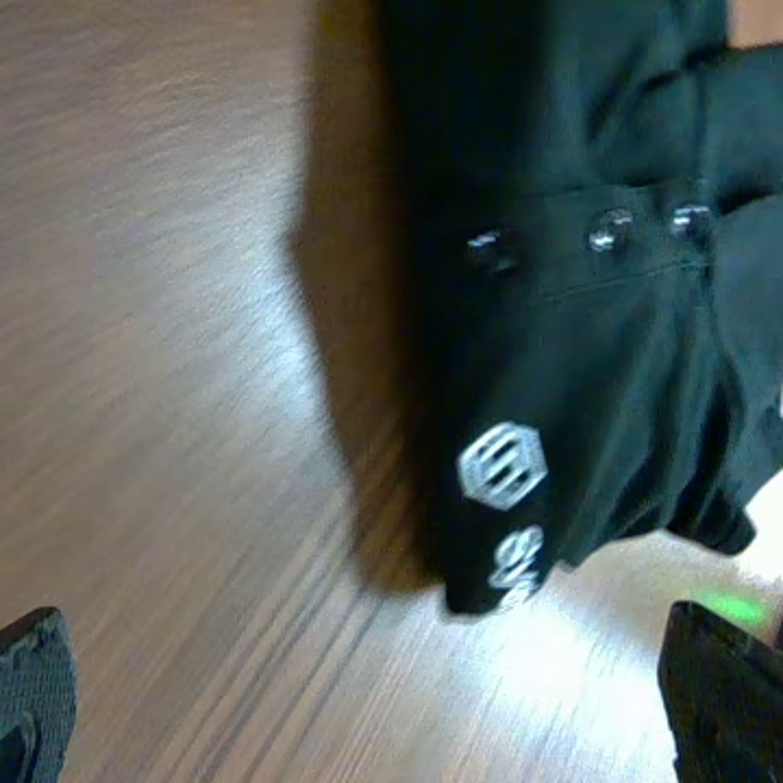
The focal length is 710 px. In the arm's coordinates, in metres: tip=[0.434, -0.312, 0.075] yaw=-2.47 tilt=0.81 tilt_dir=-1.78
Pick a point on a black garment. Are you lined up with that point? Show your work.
Black garment: at (614, 194)
Going straight down, the gripper lands at: (136, 546)
Offset right in the image ≈ 0.115 m
Offset up in the image ≈ 0.091 m
Image right, in the arm's axes = (cos(yaw), sin(yaw)) = (cos(-2.47), sin(-2.47)) = (-0.783, -0.622)
Image up, in the arm's axes = (-sin(yaw), cos(yaw)) = (0.622, -0.783)
Move = offset right · image right + offset up · image up = 0.115 · (-0.783, -0.622) + 0.091 · (0.622, -0.783) = (-0.033, -0.143) m
Target = tip + move = (0.434, -0.312) + (-0.033, -0.143) = (0.401, -0.455) m
Length of the move = √((-0.033)² + (-0.143)²) = 0.147 m
Lined up (within 0.02 m)? 0.147 ≥ 0.02, so no
